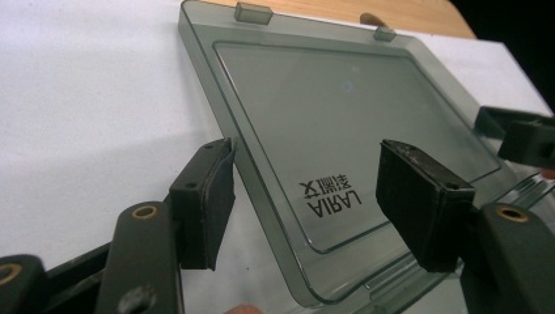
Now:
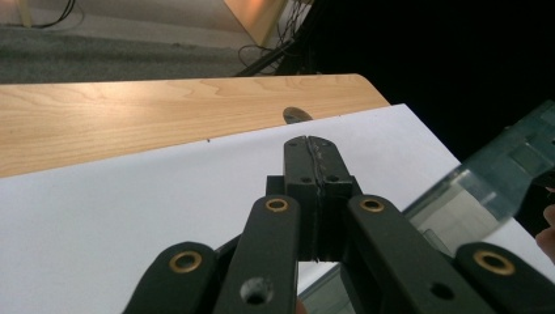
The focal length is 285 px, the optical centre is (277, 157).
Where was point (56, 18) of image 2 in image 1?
out of view
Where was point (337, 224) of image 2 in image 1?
on the gripper
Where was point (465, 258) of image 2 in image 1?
on the gripper
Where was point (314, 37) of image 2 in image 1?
out of view
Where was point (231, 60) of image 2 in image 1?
out of view
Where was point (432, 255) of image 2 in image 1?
on the gripper
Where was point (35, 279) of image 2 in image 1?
out of view
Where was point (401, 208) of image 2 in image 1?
hidden
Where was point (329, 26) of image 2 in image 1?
out of view
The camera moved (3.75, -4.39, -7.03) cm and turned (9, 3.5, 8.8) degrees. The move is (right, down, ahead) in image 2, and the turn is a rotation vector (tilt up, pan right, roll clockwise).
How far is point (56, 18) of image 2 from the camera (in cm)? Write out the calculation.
Match in image 1: out of view, so can't triangulate
Estimated depth ≈ 124.3 cm
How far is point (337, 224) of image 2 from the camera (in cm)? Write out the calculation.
Match in image 1: it moves with the camera, so can't triangulate
Estimated depth ≈ 8.2 cm
